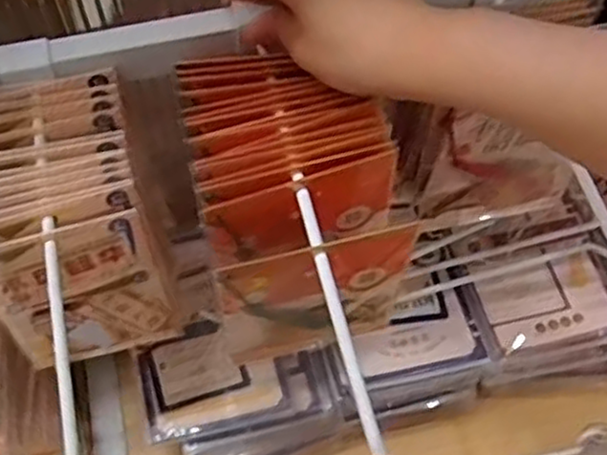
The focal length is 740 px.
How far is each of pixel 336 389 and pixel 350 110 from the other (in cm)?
27.3

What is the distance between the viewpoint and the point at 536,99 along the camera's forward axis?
285mm

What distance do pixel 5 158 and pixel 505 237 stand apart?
1.375 feet

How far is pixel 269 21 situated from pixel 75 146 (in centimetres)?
11.9

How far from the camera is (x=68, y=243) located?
35.7 cm

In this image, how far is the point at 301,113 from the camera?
38.4 centimetres

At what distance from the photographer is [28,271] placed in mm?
364

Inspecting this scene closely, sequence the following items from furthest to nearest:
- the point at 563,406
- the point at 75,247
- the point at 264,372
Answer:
the point at 563,406 > the point at 264,372 > the point at 75,247

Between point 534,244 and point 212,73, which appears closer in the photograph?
point 212,73

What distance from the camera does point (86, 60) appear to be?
1.274 ft

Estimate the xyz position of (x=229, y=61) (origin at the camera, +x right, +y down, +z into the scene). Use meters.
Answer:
(-0.040, -0.089, 0.398)

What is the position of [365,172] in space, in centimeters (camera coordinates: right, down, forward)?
(3.5, -3.1, 41.8)

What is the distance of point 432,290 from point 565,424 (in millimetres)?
170

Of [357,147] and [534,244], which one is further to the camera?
[534,244]

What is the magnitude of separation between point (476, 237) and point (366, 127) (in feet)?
0.95

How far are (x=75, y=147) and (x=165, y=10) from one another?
1.012ft

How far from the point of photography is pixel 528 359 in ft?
1.99

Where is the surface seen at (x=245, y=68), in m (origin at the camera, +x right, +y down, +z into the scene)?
(-0.031, -0.085, 0.397)

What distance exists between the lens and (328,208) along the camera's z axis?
16.06 inches

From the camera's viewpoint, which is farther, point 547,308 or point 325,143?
point 547,308

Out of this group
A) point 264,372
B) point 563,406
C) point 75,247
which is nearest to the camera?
point 75,247

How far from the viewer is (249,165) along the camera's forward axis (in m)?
0.37

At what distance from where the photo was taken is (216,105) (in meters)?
0.39
